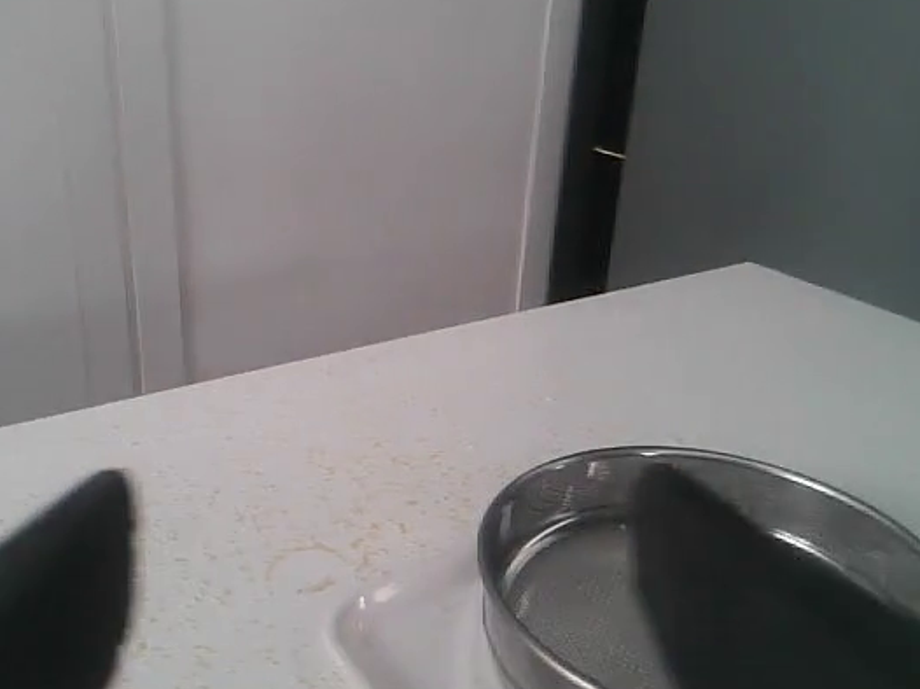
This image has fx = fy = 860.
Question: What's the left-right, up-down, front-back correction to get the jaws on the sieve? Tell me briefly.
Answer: Estimate: 0.092 meters to the right, 0.221 meters down and 0.225 meters forward.

